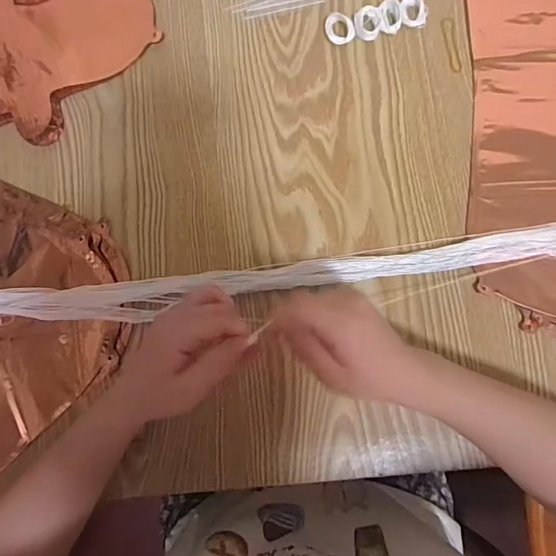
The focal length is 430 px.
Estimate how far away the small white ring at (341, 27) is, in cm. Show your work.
Edges: (338, 12), (338, 45)
Real size ≈ 3.0 cm
Apparent size = 45 - 12 = 33 px
Depth = focal length × real size / apparent size = 430 × 3.0 / 33 = 39.1 cm
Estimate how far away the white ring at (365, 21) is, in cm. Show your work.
Edges: (367, 5), (367, 41)
Real size ≈ 3.3 cm
Apparent size = 41 - 5 = 36 px
Depth = focal length × real size / apparent size = 430 × 3.3 / 36 = 39.4 cm
